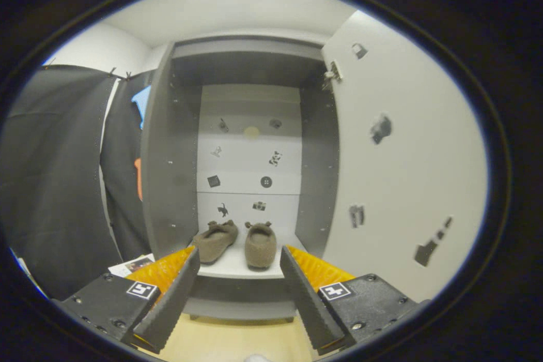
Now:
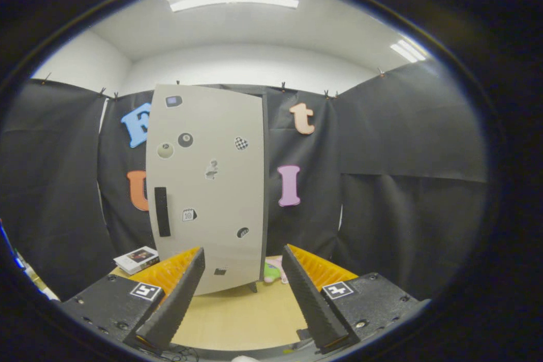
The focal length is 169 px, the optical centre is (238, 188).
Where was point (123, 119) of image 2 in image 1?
[134, 98]
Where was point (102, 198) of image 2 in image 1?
[105, 191]
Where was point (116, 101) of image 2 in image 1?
[128, 81]
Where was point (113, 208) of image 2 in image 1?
[118, 203]
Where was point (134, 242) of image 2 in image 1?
[141, 245]
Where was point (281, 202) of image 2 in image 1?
hidden
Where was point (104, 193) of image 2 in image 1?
[108, 185]
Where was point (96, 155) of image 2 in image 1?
[100, 139]
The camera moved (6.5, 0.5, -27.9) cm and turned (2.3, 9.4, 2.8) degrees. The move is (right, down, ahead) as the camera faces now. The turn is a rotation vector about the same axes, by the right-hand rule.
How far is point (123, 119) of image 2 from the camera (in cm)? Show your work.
Same point in image 1: (134, 98)
Lens distortion: too large to triangulate
Estimated depth ≈ 93.5 cm
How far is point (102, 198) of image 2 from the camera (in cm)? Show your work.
Same point in image 1: (105, 191)
Lens distortion: too large to triangulate
Estimated depth ≈ 93.6 cm
